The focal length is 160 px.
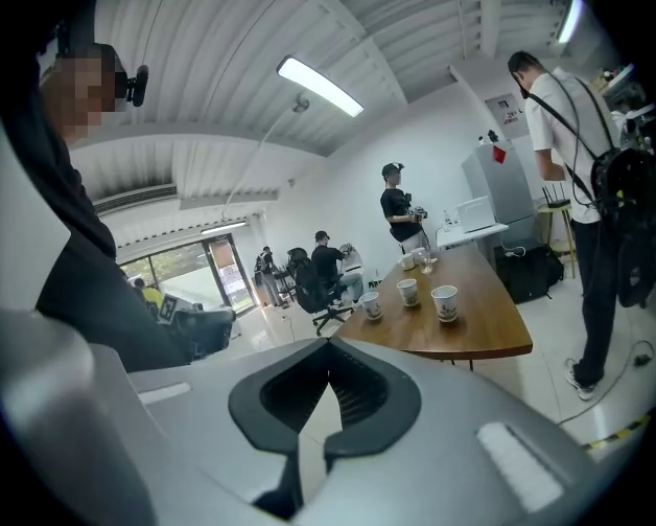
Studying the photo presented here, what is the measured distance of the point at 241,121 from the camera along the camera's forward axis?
1.42 meters

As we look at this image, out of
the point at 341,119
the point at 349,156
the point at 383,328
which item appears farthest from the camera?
the point at 349,156

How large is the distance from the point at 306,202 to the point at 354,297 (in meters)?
2.36

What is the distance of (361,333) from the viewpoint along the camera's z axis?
52.1cm

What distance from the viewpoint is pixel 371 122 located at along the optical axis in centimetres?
207.8

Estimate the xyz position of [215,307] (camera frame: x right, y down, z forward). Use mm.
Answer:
(-3140, 1278, 3798)

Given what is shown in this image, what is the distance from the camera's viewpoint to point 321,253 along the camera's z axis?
2.15 m

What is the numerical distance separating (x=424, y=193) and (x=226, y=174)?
10.919 ft

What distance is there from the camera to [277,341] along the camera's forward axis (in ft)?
7.14

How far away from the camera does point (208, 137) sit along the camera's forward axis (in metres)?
1.25

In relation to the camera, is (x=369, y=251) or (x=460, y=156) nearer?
(x=460, y=156)

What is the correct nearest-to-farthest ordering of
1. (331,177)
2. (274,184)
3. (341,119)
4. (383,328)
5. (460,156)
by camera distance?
(383,328), (460,156), (341,119), (331,177), (274,184)

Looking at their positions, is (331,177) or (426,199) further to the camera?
(331,177)

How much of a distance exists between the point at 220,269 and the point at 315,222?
3.18 m

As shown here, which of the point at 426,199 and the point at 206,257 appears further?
the point at 206,257

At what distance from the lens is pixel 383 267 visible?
2.73 meters

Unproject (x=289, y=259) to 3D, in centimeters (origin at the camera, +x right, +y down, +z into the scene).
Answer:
(-47.8, -3.9, 194.0)

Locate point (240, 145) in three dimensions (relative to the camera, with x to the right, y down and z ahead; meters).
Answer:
(-1.299, -1.727, 1.822)

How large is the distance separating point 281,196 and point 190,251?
300.3 cm

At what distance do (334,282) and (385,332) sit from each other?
161.0cm

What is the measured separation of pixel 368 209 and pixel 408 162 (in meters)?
1.01

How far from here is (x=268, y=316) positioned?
3.45m

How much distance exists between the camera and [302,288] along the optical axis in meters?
1.92
